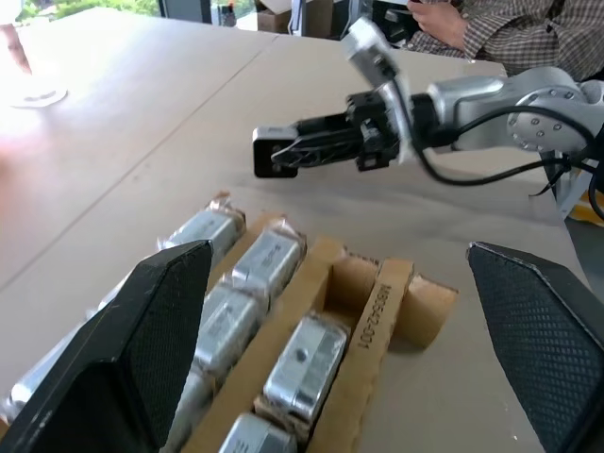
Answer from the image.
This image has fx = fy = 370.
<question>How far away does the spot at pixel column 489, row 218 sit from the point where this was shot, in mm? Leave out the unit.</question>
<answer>306</answer>
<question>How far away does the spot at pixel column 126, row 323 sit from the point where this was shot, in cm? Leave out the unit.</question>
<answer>6.1</answer>
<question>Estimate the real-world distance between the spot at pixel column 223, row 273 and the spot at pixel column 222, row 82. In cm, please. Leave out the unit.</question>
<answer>34.8</answer>
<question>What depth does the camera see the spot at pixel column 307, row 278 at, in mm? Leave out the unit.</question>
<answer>211</answer>
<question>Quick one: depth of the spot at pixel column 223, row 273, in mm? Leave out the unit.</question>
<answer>217</answer>
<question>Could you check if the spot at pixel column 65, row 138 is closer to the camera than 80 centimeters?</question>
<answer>yes</answer>
